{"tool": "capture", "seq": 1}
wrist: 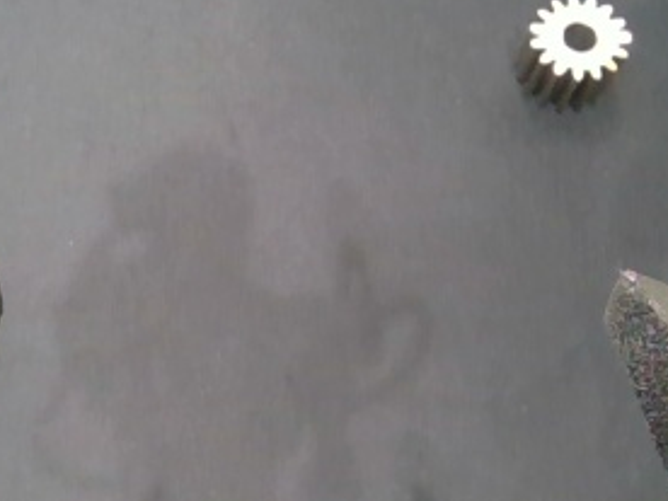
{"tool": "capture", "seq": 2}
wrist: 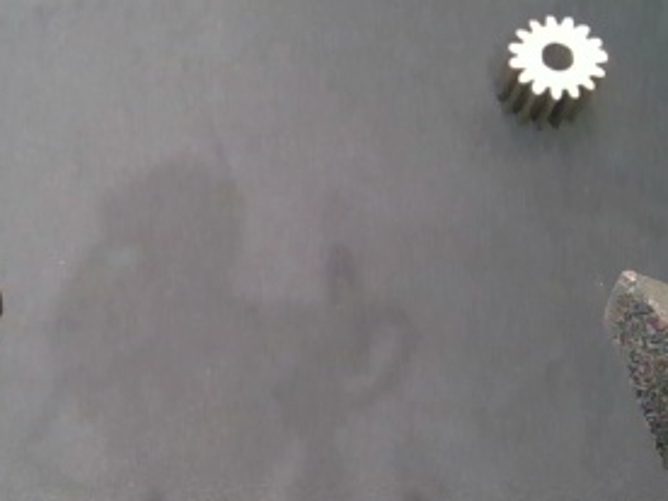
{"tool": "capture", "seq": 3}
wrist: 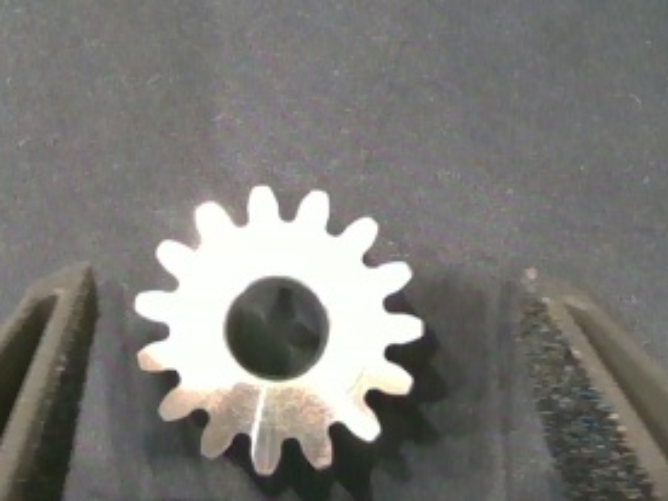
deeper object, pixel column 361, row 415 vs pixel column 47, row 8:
Pixel column 47, row 8.
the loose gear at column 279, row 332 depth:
138mm.
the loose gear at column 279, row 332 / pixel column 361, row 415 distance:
31mm.
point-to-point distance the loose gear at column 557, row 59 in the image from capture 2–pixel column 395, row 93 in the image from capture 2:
74mm.
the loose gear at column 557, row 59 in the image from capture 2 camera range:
380mm.
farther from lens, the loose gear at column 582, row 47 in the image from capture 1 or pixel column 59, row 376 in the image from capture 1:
The loose gear at column 582, row 47 in the image from capture 1.
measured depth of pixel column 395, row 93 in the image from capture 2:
388mm.
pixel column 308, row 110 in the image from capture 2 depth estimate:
382mm.
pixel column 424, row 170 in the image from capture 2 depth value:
375mm.
